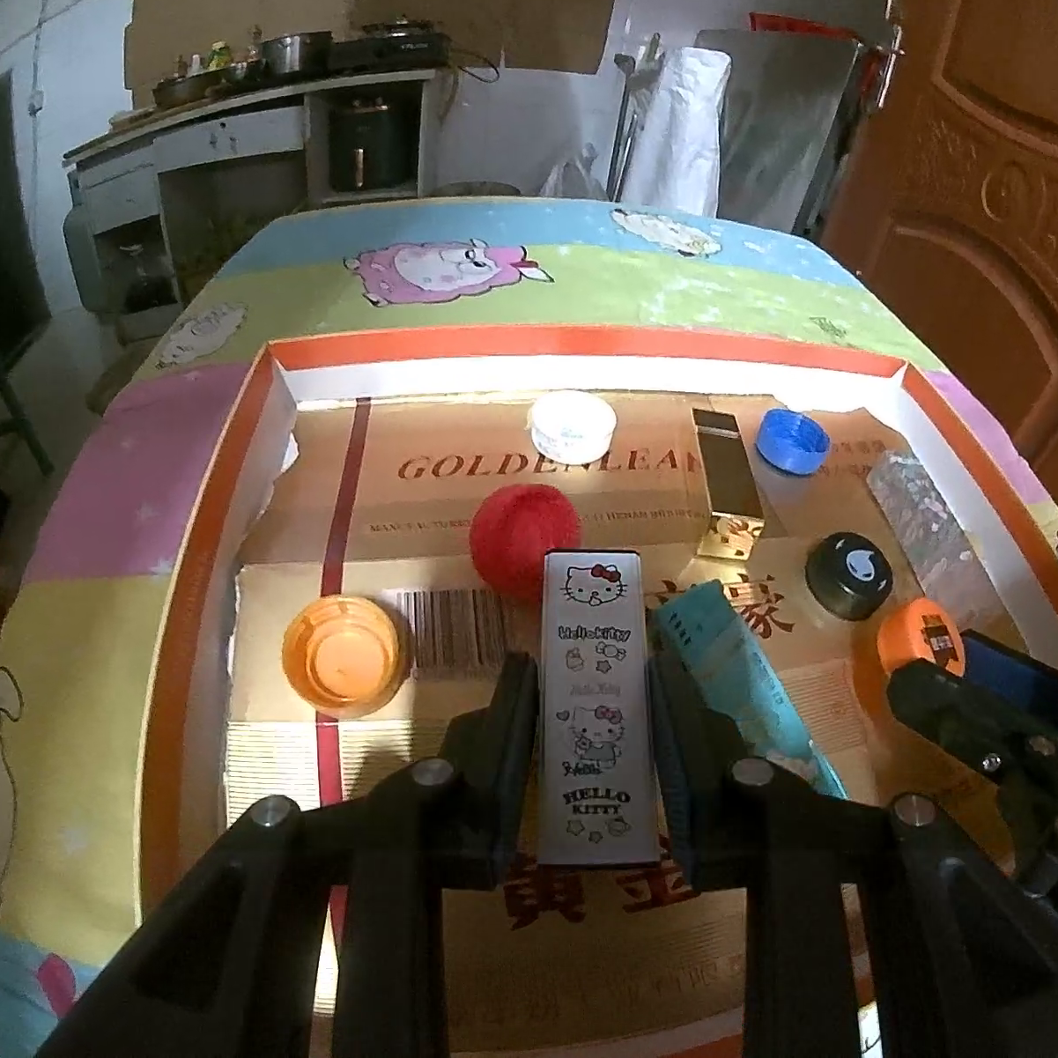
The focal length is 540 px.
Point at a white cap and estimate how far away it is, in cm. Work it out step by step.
Position in the image: (572, 428)
Opposite edges: (529, 422), (613, 434)
Size in pixels = √((613 − 529)² + (434 − 422)²) = 85 px
Physical size ≈ 3.0 cm
Distance = focal length × physical size ÷ size in pixels = 540 × 3.0 ÷ 85 = 19.1 cm
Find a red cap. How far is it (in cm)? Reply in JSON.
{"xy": [525, 533], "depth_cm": 13.8}
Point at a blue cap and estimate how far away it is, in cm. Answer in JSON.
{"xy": [791, 439], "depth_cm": 21.1}
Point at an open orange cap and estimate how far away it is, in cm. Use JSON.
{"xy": [341, 659], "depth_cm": 12.1}
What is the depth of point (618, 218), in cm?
40.4
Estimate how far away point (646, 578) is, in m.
0.160
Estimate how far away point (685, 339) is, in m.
0.213
